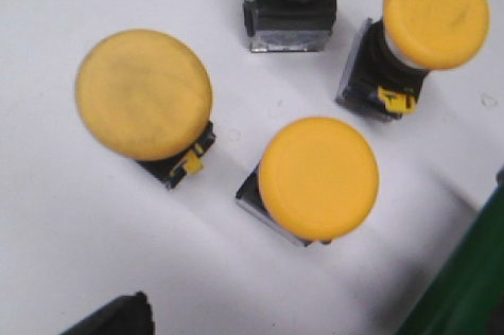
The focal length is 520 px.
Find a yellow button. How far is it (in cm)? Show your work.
Location: (142, 88)
Endpoints: (96, 46), (192, 142)
Span in pixels = √((192 − 96)² + (142 − 46)²) = 136 px
Actual span ≈ 3.8 cm
Distance from the camera = focal length × actual span ÷ span in pixels = 520 × 3.8 ÷ 136 = 14.5 cm
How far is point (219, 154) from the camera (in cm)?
22.8
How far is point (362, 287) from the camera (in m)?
0.238
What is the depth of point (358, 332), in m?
0.235
